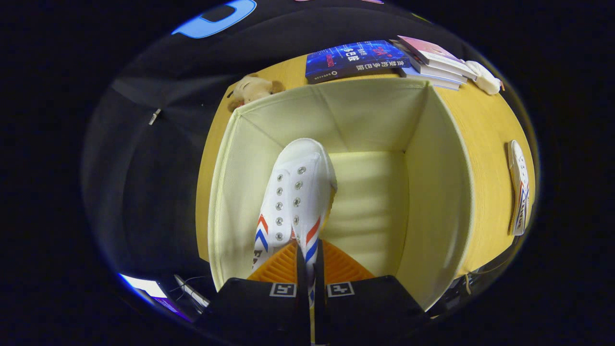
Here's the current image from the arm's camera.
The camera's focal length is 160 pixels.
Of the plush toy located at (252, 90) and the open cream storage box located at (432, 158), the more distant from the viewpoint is the plush toy.
